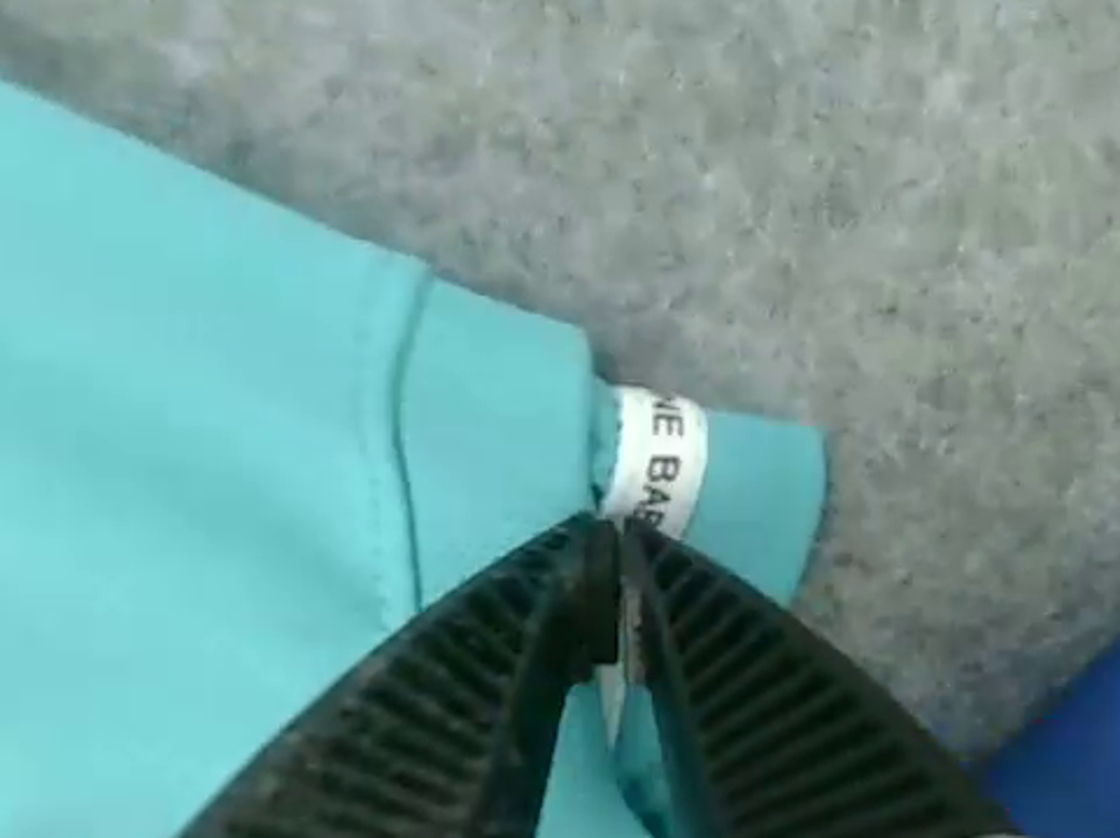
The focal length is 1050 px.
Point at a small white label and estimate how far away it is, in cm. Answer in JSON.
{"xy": [667, 431], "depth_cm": 12.4}
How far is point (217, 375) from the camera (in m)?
0.120
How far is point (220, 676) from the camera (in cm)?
13.0
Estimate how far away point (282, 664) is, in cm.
13.0
